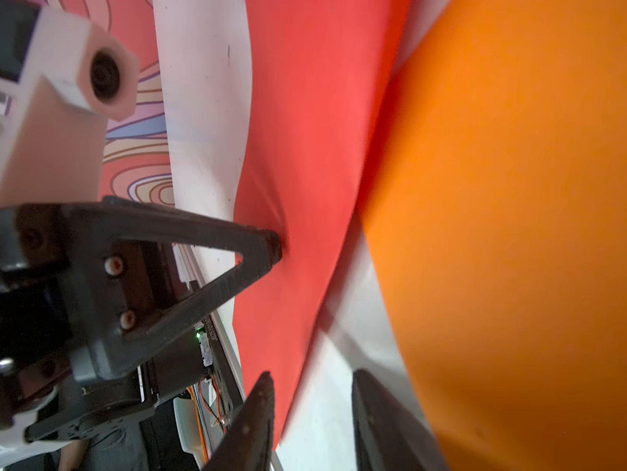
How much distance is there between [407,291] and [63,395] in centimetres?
33.0

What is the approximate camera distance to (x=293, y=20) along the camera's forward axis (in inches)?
3.44

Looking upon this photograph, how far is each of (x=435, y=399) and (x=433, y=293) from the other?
0.090 feet

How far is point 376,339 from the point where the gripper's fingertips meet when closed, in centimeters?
2.8

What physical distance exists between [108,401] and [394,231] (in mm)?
322

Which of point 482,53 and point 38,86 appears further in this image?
point 38,86

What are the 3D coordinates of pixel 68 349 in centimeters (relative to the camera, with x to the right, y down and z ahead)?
(-10.0, 4.3, 10.9)

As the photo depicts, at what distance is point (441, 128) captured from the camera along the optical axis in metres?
0.054

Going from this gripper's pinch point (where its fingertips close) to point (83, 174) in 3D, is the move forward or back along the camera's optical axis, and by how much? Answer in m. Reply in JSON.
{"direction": "forward", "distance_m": 0.035}

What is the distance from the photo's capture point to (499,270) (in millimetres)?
51

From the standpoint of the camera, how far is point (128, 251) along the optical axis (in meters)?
0.116

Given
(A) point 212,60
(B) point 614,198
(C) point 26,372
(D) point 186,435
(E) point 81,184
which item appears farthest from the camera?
(D) point 186,435

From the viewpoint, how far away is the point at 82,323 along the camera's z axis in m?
0.106

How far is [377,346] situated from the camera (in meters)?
0.085

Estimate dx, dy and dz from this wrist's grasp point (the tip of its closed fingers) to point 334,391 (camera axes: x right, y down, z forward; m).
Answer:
(0.007, 0.012, 0.018)

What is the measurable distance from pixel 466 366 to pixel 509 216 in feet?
0.112

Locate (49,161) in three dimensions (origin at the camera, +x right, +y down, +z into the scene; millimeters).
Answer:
(-112, -29, 114)

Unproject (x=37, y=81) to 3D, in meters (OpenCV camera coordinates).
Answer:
(-0.106, -0.055, 0.103)

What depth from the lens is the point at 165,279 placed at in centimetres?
13.8

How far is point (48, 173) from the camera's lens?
0.115 m

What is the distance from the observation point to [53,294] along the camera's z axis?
109 millimetres

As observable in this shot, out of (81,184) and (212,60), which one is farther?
(212,60)

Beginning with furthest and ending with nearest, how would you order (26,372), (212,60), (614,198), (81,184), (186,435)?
(186,435) → (212,60) → (81,184) → (26,372) → (614,198)

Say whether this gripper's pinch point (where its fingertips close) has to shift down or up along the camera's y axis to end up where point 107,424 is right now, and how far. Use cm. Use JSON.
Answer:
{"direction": "down", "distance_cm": 11.9}

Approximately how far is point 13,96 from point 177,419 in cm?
66.0

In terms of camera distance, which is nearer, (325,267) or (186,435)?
(325,267)

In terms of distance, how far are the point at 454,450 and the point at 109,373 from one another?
126 mm
